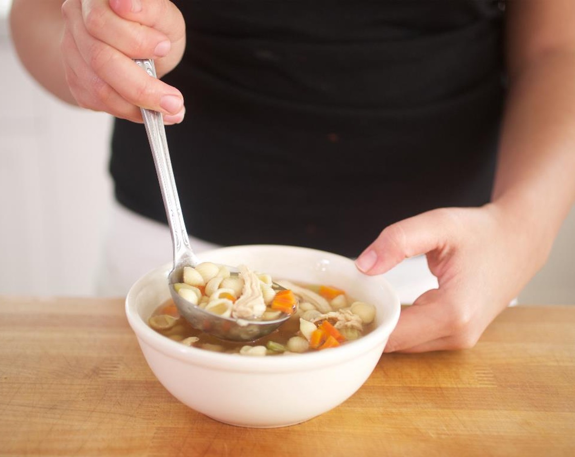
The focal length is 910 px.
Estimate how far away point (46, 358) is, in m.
0.599
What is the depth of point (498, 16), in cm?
78.3
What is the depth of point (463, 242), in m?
0.612
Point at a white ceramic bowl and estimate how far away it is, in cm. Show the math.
Pixel: (270, 373)
Edge pixels: (146, 360), (393, 327)
Apparent size = sqrt((393 - 146)**2 + (360 - 327)**2) = 249 px
Real size ~ 13.8 cm
Depth = focal length * real size / apparent size = 910 * 13.8 / 249 = 50.4 cm
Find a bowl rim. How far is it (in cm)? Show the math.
Pixel: (260, 361)
Edge pixels: (132, 327), (389, 334)
Apparent size = sqrt((389 - 132)**2 + (334 - 327)**2) = 257 px
Real size ~ 13.9 cm
Depth = focal length * real size / apparent size = 910 * 13.9 / 257 = 49.2 cm
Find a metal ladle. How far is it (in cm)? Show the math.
Pixel: (183, 240)
Edge pixels: (134, 59), (231, 340)
Apparent size = sqrt((231 - 134)**2 + (340 - 59)**2) = 297 px
Real size ~ 18.7 cm
Depth = focal length * real size / apparent size = 910 * 18.7 / 297 = 57.3 cm
